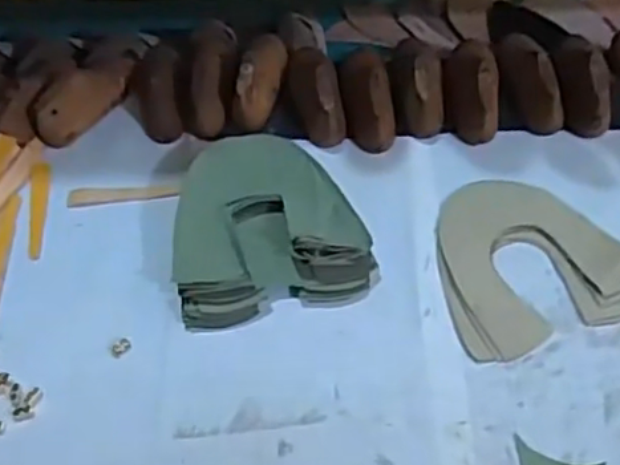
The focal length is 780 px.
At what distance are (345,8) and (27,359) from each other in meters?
0.700

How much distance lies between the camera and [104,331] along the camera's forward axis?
0.679 metres

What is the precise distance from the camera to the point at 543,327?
2.192 feet

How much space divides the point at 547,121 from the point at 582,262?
16.4 cm

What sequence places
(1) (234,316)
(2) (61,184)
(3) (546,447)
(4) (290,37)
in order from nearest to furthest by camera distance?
1. (3) (546,447)
2. (1) (234,316)
3. (2) (61,184)
4. (4) (290,37)

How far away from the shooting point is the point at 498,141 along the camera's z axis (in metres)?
0.794

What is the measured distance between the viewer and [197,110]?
810mm

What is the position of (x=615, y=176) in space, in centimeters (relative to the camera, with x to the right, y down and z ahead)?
(28.9, -5.3, 75.5)

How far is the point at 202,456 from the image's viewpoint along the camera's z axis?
0.608m

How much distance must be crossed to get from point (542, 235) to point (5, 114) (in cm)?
54.1

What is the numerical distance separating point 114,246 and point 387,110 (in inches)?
11.76

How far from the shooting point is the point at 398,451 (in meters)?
0.606

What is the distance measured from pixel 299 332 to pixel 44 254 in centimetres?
26.3

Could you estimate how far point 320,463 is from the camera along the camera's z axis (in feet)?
1.983

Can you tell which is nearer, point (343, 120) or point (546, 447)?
point (546, 447)

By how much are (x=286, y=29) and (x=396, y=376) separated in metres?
0.467

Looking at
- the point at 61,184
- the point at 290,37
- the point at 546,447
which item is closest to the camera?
the point at 546,447

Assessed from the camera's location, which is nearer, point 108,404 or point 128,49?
point 108,404

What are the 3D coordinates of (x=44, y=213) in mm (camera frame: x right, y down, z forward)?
(-264, -19, 766)

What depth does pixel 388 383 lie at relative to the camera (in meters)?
0.638

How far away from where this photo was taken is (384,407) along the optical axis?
0.626 m

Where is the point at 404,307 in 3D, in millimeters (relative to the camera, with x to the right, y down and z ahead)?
(82, 65, 683)

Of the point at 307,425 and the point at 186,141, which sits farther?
the point at 186,141
